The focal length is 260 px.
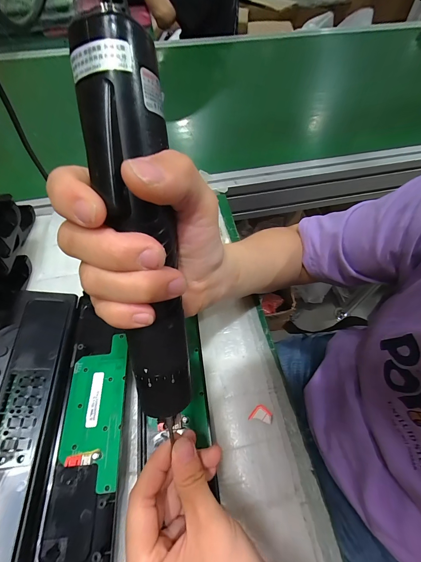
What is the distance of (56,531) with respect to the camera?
0.689 feet

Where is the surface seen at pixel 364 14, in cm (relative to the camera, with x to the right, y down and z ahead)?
(60.9, -104.5, 104.5)

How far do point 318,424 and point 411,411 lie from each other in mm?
158

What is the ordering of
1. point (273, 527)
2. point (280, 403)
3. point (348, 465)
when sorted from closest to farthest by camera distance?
point (273, 527) < point (280, 403) < point (348, 465)

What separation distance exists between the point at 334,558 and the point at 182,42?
1.041m

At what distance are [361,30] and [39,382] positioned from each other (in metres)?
1.112

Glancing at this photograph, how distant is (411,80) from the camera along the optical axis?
0.863m

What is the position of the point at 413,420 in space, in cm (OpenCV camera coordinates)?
(19.1, 13.1, 23.7)

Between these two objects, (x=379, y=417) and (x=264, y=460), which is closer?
(x=264, y=460)

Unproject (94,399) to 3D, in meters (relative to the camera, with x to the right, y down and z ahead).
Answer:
(-0.111, 0.114, 0.253)

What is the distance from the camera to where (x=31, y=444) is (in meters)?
0.224

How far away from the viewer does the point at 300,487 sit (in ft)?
0.733

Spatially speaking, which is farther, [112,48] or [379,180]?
[379,180]

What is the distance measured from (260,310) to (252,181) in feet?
0.785

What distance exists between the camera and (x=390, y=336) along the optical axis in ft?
0.833

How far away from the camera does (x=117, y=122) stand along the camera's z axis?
0.114 meters

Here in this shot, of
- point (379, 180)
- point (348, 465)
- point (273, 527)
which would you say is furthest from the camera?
point (379, 180)

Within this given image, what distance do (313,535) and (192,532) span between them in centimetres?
12.6

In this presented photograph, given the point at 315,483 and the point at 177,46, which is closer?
the point at 315,483

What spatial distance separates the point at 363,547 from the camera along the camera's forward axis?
0.320m

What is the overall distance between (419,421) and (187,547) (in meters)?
0.225

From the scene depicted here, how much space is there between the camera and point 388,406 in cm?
26.0

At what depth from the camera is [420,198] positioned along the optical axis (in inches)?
8.58
